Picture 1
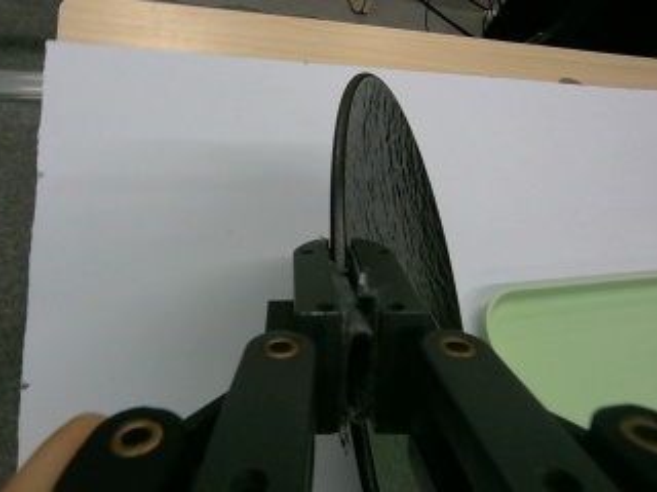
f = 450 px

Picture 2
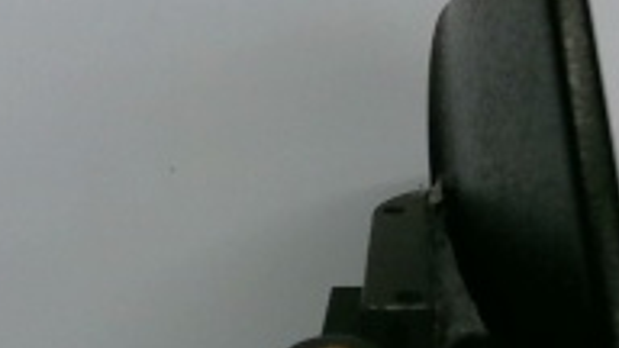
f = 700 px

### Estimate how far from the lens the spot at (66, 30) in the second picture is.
around 11.4 inches

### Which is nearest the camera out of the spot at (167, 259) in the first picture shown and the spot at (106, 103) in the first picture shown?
the spot at (167, 259) in the first picture shown

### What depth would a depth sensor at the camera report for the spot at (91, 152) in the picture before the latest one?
around 10.5 inches

